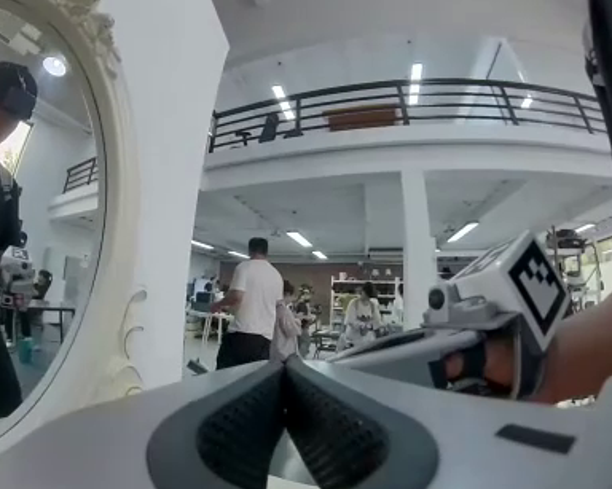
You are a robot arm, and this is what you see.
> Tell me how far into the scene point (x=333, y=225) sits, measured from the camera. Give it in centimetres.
Roughly 407.1 centimetres.
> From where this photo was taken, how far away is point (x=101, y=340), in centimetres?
Roughly 25.7 centimetres.
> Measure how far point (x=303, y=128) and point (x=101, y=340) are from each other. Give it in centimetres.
Roughly 289.3 centimetres.
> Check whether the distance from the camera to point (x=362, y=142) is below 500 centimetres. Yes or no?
Yes.
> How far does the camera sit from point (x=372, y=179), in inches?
Roughly 93.3 inches.
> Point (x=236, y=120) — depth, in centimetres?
Roughly 302.3 centimetres.
